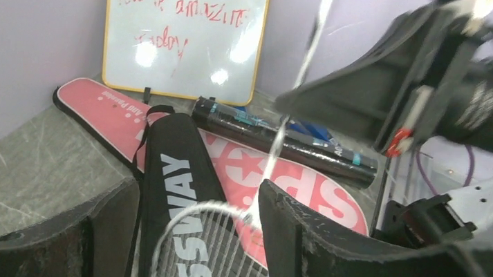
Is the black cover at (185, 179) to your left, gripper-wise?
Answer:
Yes.
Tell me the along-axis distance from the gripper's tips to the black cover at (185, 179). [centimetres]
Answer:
20.5 centimetres ahead.
